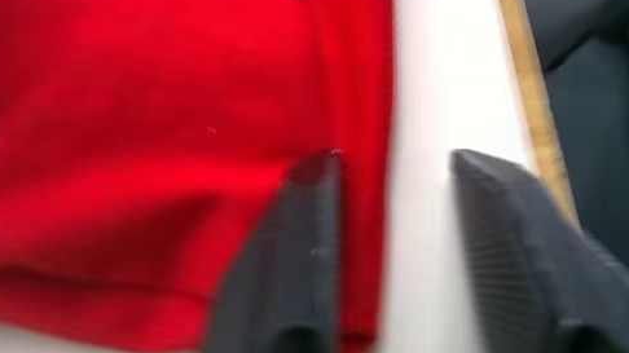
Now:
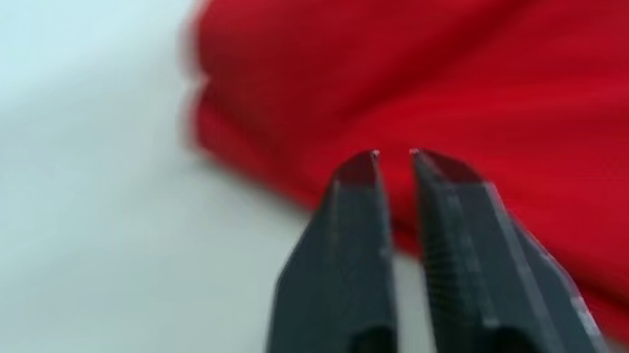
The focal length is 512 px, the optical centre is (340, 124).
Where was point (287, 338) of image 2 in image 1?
on the gripper
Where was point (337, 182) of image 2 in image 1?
on the gripper
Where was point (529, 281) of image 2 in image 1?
on the gripper
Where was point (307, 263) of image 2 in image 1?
on the gripper
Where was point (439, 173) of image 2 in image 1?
on the gripper
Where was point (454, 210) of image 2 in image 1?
on the gripper
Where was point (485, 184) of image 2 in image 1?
on the gripper
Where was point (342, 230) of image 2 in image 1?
on the gripper
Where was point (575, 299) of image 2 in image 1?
on the gripper
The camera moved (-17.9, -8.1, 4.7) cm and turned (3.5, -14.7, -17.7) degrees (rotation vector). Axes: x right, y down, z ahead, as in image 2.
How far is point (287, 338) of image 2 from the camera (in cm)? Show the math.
Match in image 1: it moves with the camera, so can't triangulate
Depth by eye ≈ 5.8 cm
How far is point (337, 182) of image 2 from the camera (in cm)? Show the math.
Match in image 1: it moves with the camera, so can't triangulate
Depth by eye ≈ 7.7 cm
